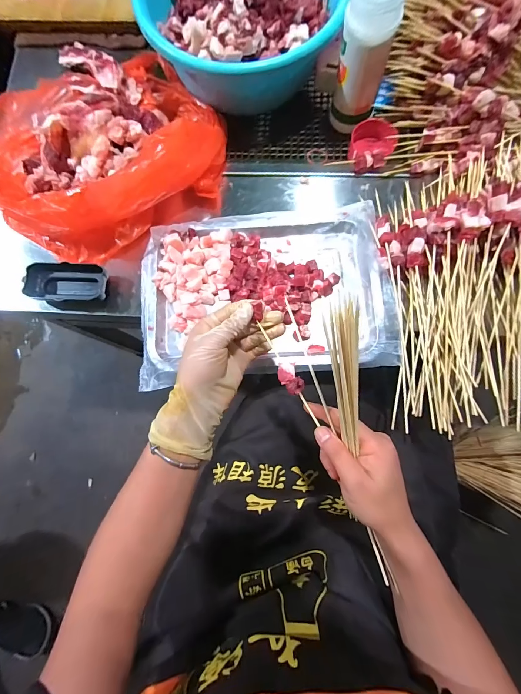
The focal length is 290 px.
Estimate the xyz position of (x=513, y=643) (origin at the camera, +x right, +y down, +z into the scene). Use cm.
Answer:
(94.3, 111.0, 108.5)

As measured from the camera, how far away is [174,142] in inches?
14.78

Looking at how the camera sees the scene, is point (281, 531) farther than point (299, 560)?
Yes

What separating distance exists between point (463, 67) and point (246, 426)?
0.526m

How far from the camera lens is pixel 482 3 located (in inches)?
13.32

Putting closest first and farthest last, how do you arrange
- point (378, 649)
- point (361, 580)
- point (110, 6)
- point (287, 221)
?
point (378, 649) < point (361, 580) < point (287, 221) < point (110, 6)

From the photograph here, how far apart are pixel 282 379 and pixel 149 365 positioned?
0.189 m

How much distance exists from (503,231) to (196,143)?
39.3 cm

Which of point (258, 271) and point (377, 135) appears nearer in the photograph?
point (258, 271)

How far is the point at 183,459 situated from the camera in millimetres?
274

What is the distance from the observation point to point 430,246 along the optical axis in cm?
36.3

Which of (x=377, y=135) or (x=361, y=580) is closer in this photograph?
(x=361, y=580)

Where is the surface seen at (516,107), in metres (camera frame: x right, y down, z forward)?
(0.316, -0.296, 0.378)

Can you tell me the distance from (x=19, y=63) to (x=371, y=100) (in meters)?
0.576

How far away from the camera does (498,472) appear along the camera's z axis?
2.102 feet

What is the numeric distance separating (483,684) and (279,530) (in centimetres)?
21.2

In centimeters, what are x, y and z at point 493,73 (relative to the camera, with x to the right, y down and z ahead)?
(28.1, -33.1, 37.0)

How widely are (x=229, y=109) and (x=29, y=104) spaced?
306 mm

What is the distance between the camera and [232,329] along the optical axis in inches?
10.94

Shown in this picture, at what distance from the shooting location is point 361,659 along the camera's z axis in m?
0.281

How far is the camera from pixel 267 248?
422mm

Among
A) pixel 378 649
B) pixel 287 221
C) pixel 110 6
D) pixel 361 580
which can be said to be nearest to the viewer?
pixel 378 649

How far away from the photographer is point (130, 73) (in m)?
0.467
